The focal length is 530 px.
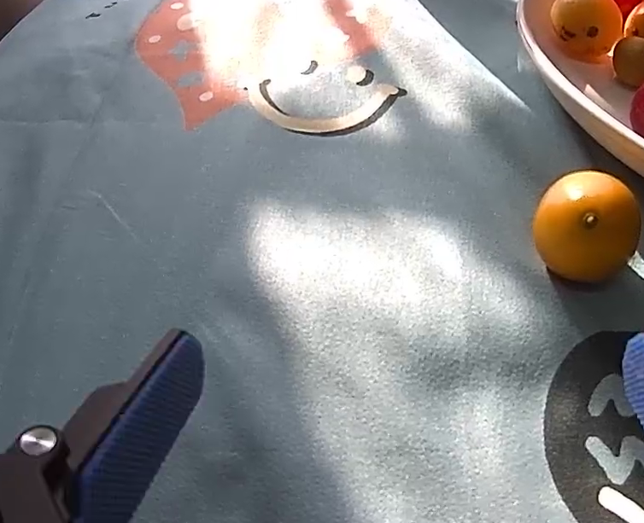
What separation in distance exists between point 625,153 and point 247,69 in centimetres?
19.1

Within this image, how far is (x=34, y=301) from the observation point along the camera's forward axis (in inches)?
7.53

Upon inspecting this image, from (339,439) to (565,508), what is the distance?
69 millimetres

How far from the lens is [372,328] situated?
17.0 centimetres

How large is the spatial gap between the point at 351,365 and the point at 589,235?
3.35 inches

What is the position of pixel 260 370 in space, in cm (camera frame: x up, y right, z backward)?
(-3.5, -2.0, -16.7)

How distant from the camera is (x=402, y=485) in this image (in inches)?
5.54

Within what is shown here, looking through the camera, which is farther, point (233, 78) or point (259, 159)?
point (233, 78)

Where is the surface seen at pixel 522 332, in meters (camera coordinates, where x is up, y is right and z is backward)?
(-0.025, 0.064, -0.162)

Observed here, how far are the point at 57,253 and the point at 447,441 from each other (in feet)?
0.55

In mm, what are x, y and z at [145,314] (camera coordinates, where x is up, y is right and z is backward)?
(-20, -64, -183)

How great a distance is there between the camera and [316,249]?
0.19 m

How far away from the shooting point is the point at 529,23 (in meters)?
0.22

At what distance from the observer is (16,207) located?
0.22m

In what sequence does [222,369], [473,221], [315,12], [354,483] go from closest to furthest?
1. [354,483]
2. [222,369]
3. [473,221]
4. [315,12]

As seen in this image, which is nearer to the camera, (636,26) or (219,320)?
(219,320)

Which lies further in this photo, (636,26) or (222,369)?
(636,26)

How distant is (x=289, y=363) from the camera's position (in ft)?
0.55

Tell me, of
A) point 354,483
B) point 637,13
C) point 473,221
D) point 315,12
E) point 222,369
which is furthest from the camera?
point 315,12

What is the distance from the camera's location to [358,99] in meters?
0.24

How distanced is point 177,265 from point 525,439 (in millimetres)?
135

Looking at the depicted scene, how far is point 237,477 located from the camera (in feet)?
0.48

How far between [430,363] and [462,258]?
0.04m
